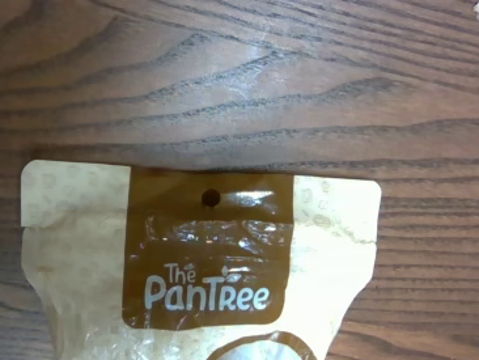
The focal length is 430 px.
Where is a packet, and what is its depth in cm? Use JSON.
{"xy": [198, 270], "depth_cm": 17.3}
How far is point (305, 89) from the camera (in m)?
0.181
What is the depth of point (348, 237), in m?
0.188
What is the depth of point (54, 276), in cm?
17.3
